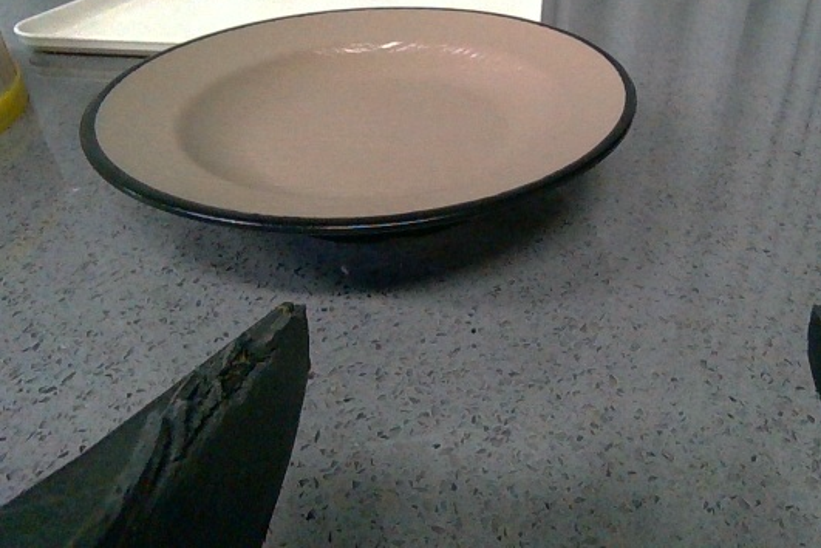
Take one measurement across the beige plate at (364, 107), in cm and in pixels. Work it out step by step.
Actual size: about 20.2 cm
Edge pixels: (82, 145), (636, 102)
Apparent size = sqrt((636 - 82)^2 + (145 - 102)^2) = 556 px
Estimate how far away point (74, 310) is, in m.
0.210
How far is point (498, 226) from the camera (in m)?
0.258
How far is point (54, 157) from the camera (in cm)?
30.6
